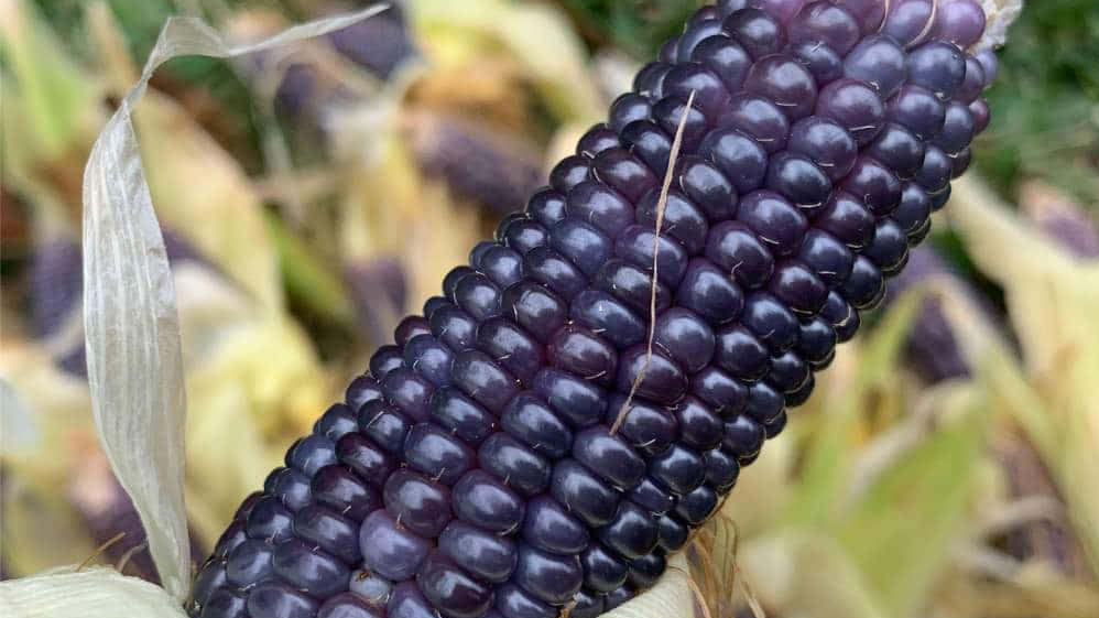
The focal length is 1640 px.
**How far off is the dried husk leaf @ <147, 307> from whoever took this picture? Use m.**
around 0.175 metres

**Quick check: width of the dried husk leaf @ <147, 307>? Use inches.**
around 0.4 inches

